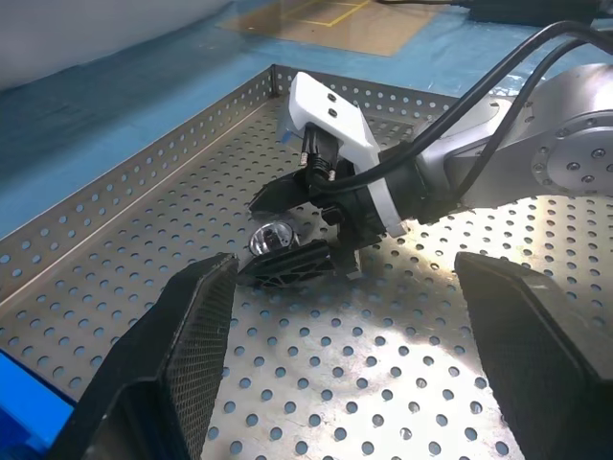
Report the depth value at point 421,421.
approximately 19.4 cm
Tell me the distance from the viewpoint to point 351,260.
approximately 24.4 cm
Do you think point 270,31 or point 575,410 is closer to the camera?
point 575,410
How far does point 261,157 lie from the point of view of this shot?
approximately 38.4 cm
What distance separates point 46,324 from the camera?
approximately 24.5 cm
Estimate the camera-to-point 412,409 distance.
approximately 19.9 cm
